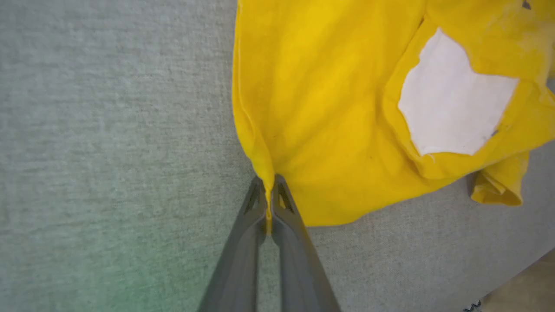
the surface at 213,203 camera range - 8.9 centimeters
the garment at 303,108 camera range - 9.8 centimeters
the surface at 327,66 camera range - 10.2 centimeters
